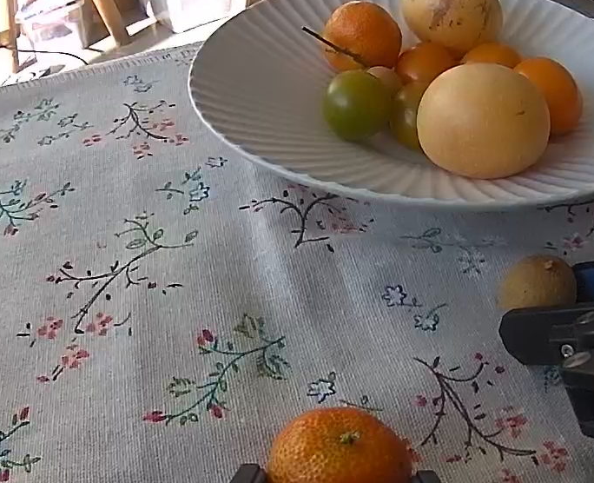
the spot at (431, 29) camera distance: 293 millimeters
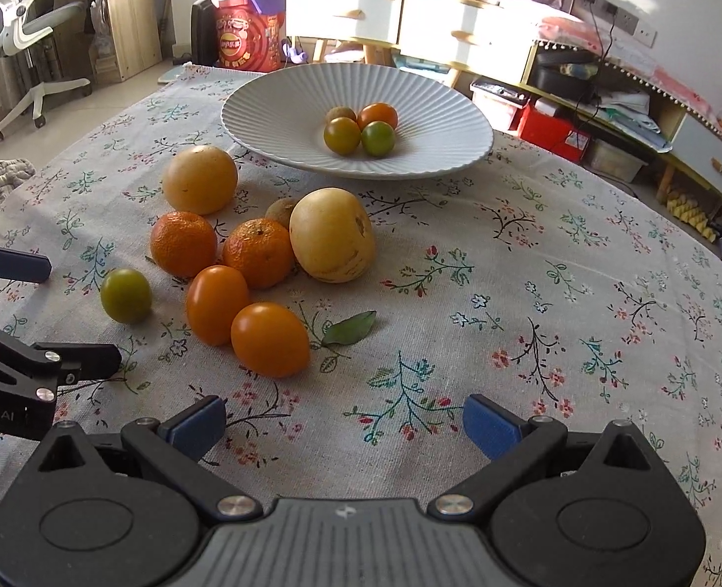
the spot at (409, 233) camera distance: 217 millimeters
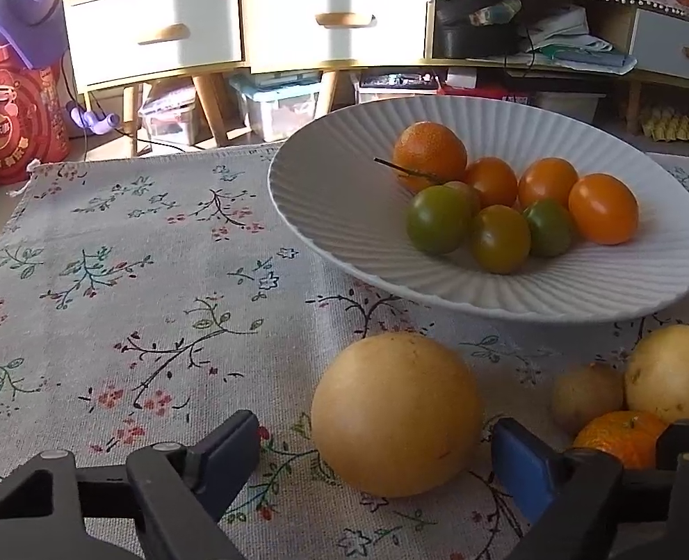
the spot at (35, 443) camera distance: 151 millimeters
